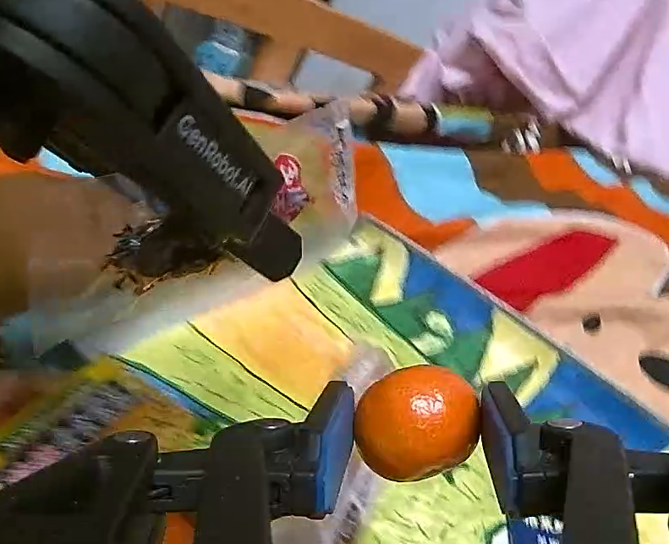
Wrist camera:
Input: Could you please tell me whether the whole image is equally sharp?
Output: No, some parts of the image look blurry, especially towards the left side.
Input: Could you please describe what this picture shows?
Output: A black gripper holds an orange citrus fruit above a colourful cartoon-patterned surface, with clear plastic packaging, a black device arm and pink fabric also in view.
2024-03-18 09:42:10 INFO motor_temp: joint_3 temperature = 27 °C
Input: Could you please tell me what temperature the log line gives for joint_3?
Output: 27 °C
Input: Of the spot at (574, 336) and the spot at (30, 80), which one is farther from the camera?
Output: spot at (574, 336)
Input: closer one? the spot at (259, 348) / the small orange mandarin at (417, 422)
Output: small orange mandarin
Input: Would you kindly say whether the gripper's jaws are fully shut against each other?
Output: No, the jaws are held apart by the object between them.
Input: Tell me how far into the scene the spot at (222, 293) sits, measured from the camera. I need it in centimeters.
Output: 37.2
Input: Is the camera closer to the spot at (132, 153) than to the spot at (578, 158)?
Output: Yes.
